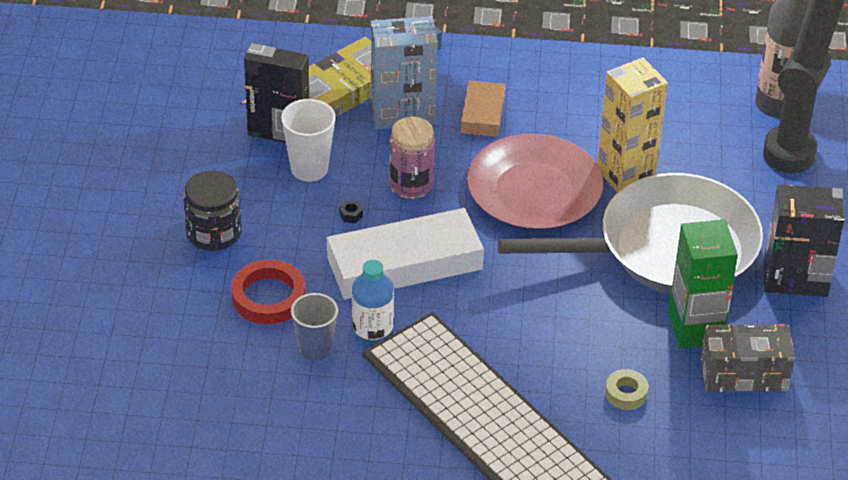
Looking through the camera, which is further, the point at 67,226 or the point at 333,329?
the point at 67,226

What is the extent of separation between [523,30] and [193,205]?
2.026 meters

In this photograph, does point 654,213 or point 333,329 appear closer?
point 333,329

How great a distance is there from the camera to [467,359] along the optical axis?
3.257 metres

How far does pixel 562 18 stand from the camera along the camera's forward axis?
5.289 meters

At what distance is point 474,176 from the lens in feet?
11.543

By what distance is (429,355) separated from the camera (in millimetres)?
3261

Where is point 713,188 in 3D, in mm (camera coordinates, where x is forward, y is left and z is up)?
(3486, -445, 79)

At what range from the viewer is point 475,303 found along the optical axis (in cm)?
335.7

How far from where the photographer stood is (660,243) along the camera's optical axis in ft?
11.307

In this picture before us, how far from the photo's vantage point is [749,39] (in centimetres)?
524.9

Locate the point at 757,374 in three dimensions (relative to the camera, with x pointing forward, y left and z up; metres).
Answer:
(3.221, -0.474, -0.191)

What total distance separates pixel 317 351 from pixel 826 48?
89.2cm

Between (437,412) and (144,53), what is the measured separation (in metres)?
0.914

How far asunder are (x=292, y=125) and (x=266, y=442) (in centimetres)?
57.9

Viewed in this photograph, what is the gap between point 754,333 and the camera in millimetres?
3228
